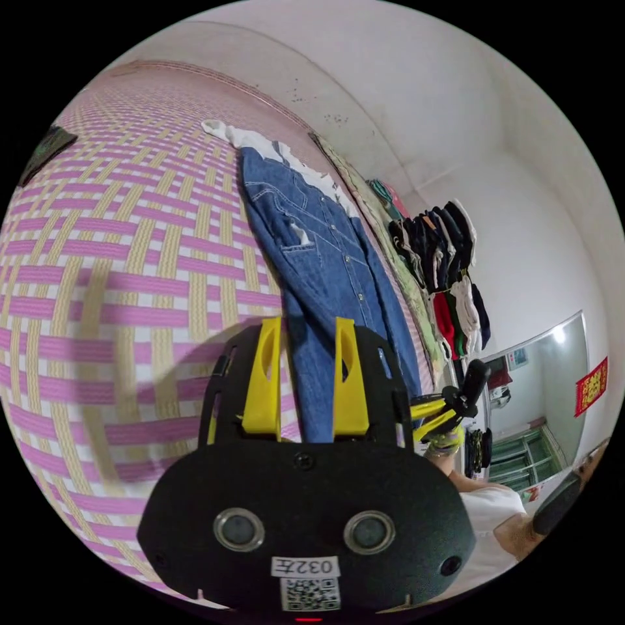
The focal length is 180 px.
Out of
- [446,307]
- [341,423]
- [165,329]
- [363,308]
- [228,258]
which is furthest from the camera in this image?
[446,307]

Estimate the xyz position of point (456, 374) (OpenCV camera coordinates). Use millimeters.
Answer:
(1225, 475, 1294)

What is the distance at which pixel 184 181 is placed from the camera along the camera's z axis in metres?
0.150

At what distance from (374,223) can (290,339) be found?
32.20 inches

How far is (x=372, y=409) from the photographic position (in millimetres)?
68

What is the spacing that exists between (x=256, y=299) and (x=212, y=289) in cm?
4.6

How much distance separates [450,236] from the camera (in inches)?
27.20

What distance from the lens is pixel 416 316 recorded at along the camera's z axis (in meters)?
0.643

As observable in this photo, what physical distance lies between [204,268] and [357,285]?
28.3 cm

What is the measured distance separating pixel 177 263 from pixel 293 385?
0.156 m

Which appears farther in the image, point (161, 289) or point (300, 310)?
point (300, 310)

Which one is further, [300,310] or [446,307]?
[446,307]

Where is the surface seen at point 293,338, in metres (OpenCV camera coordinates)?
(-0.023, 0.019, 0.189)

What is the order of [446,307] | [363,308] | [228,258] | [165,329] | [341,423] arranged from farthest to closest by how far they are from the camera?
[446,307]
[363,308]
[228,258]
[165,329]
[341,423]

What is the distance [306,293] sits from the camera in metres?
0.208

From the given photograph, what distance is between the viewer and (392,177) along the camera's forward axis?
1584 mm

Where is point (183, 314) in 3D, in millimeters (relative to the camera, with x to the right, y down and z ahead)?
(-102, -5, 122)

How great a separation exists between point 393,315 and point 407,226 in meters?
0.625

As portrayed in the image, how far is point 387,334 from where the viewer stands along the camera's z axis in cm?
38.6

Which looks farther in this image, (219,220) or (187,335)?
(219,220)

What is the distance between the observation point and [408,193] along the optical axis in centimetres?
181.2

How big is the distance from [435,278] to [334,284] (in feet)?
3.045

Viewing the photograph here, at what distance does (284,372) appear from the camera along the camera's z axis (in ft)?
0.569
